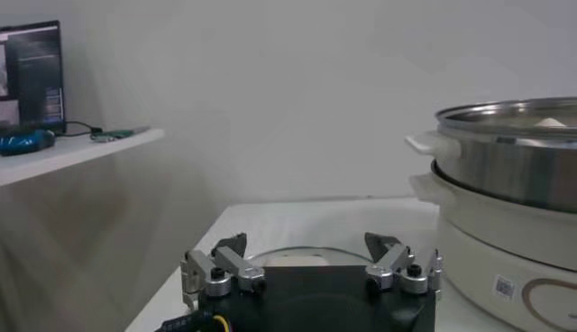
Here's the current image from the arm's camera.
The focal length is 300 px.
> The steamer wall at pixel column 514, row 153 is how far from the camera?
0.269 meters
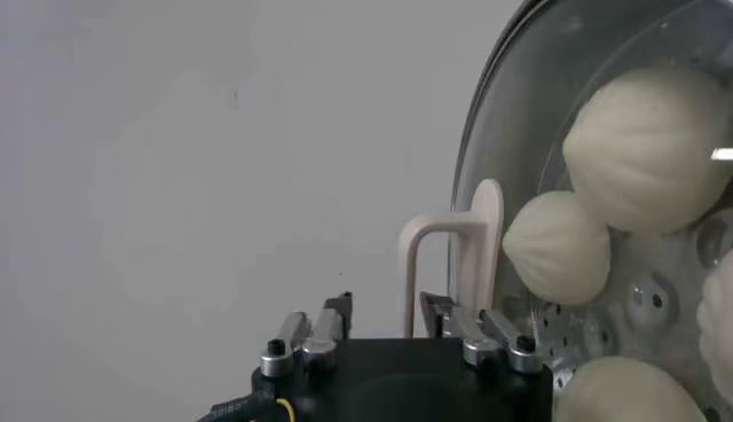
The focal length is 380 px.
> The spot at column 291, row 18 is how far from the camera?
0.448 meters
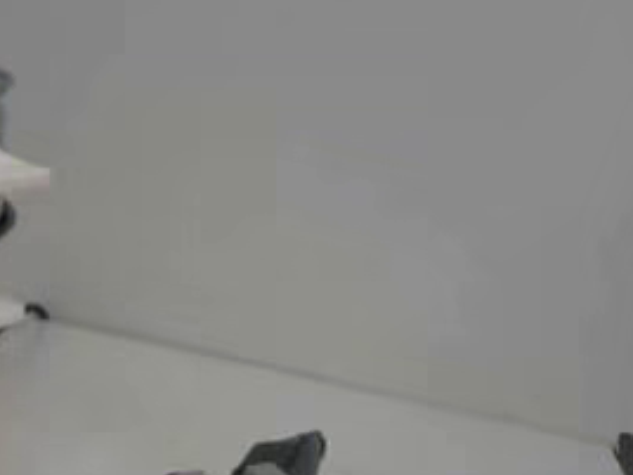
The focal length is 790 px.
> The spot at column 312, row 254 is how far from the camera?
0.609 meters
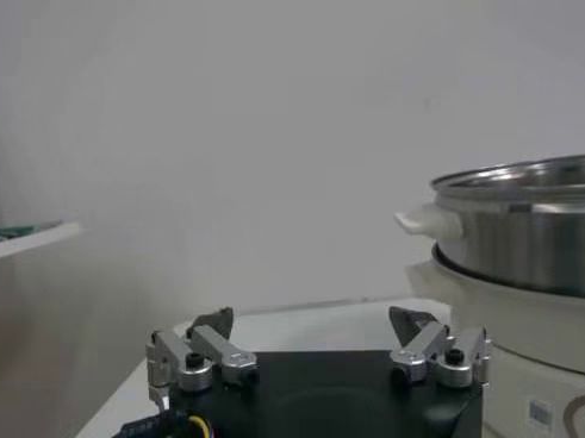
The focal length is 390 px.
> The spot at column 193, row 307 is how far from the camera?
0.737 meters
